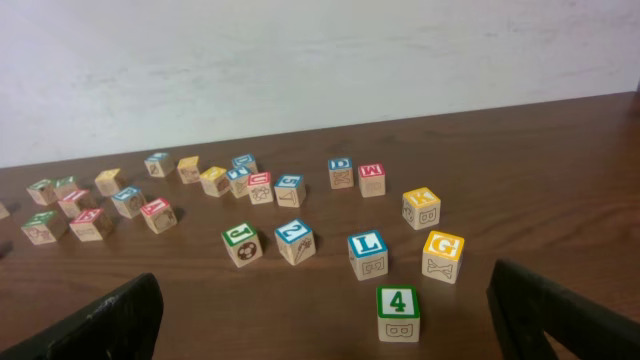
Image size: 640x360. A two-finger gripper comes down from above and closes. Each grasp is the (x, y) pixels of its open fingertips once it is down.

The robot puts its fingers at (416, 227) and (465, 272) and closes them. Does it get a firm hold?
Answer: No

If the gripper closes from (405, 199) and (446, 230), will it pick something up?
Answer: Yes

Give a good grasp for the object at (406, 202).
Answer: [[400, 207], [426, 228]]

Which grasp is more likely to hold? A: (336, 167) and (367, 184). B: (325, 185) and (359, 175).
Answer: B

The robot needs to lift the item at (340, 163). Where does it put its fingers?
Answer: [[326, 180], [357, 177]]

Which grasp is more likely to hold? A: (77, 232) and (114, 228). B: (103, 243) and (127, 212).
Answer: A

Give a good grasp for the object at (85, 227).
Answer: [[73, 245], [116, 216]]

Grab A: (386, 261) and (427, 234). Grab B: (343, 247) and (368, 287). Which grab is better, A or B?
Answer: B

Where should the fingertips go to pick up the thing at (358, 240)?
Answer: [[341, 268], [393, 255]]

